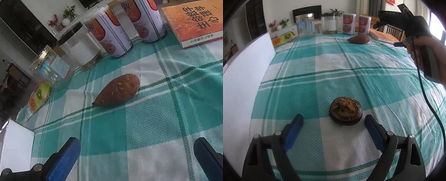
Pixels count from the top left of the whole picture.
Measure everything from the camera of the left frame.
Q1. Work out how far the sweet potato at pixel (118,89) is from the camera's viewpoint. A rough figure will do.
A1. Looks like 20 cm.

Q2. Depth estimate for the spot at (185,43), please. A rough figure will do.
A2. The spot at (185,43) sits about 19 cm away.

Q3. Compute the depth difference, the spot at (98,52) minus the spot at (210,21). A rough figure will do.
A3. 17 cm behind.

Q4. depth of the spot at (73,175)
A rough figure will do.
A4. 20 cm or so.

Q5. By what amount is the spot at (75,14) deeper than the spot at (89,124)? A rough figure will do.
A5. Estimated 220 cm.

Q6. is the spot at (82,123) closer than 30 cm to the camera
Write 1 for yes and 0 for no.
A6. 1

